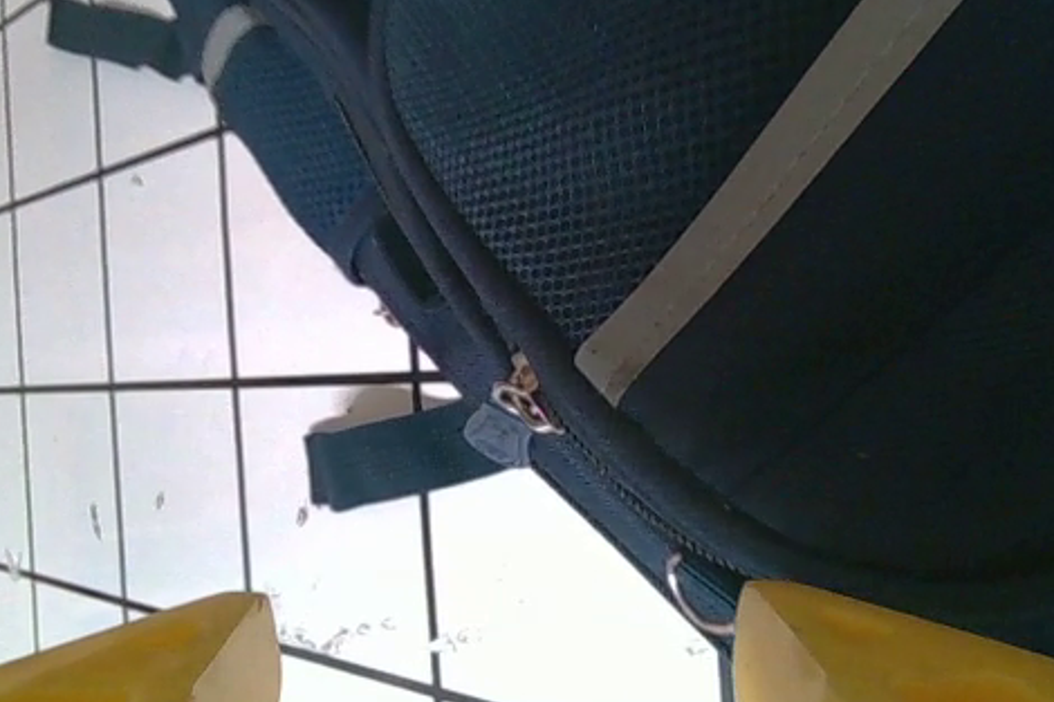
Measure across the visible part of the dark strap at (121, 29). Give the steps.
Actual span ≈ 2.4 cm
Edges: (114, 61), (127, 9)
Span in the image = √((127 − 114)² + (61 − 9)²) = 54 px
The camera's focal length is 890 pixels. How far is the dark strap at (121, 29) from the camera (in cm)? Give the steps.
Distance from the camera = focal length × actual span / span in the image = 890 × 2.4 / 54 = 39.6 cm
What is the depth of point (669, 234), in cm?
13.7
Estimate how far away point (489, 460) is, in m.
0.260
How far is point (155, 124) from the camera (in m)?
0.382
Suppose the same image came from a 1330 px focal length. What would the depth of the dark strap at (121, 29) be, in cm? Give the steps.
Distance from the camera = focal length × actual span / span in the image = 1330 × 2.4 / 54 = 59.1 cm
